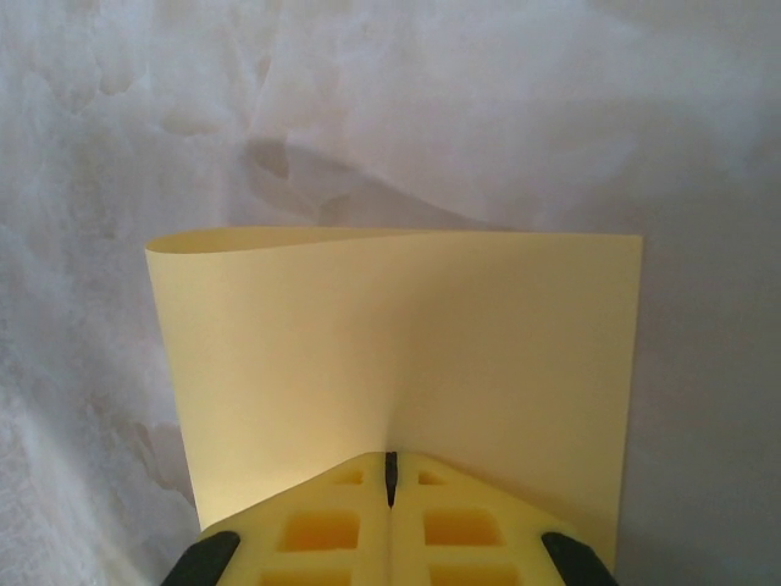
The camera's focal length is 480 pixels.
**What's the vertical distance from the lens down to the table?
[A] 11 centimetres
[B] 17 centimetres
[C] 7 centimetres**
[C] 7 centimetres

